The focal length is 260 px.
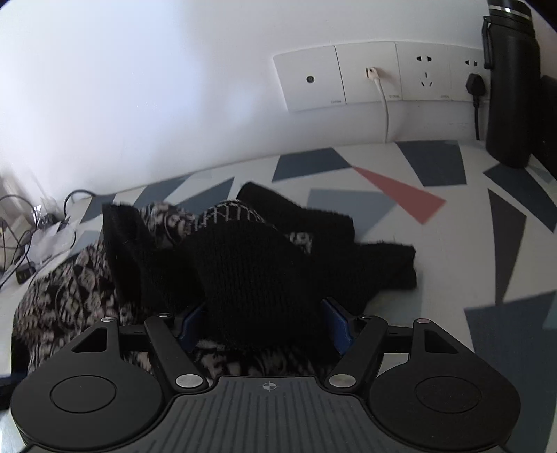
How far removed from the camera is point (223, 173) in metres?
0.417

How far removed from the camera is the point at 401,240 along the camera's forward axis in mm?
228

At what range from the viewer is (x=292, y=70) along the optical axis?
312mm

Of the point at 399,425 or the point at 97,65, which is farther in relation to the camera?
the point at 97,65

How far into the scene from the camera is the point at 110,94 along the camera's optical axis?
356mm

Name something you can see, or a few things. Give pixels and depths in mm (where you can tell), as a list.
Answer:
- tall black bottle (510, 87)
- white socket panel (355, 87): 312 mm
- geometric cover (453, 227): 217 mm

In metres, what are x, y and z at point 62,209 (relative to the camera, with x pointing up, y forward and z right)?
(0.093, 0.557, -0.561)

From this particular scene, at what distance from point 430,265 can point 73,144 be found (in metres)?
0.657

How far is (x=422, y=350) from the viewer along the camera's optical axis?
64 millimetres

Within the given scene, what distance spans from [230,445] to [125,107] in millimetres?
505

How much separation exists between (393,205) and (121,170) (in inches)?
19.75

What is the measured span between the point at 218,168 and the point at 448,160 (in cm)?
36.9

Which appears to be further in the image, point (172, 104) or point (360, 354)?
point (172, 104)

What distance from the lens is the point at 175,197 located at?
0.411m

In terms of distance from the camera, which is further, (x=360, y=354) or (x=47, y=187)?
(x=47, y=187)

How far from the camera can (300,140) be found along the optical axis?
0.391 meters

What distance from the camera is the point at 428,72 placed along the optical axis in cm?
26.5

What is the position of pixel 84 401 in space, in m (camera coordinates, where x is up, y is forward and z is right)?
(-0.037, 0.042, -0.043)
